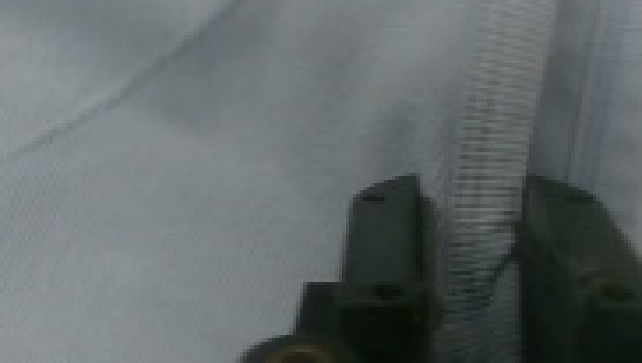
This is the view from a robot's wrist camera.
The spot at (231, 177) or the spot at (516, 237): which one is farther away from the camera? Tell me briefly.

It's the spot at (231, 177).

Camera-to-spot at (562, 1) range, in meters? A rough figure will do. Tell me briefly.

Its depth is about 0.16m.

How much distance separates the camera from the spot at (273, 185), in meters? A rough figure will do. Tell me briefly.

That's 0.16m.

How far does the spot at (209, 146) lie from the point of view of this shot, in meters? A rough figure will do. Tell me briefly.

I'd say 0.17m.

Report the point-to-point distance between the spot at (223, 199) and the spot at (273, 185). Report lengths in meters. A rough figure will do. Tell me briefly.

Estimated: 0.01m.

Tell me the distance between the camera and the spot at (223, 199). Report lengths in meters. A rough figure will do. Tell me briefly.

Approximately 0.16m.

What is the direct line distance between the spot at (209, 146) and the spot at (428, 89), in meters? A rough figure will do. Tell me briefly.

0.05m or so.

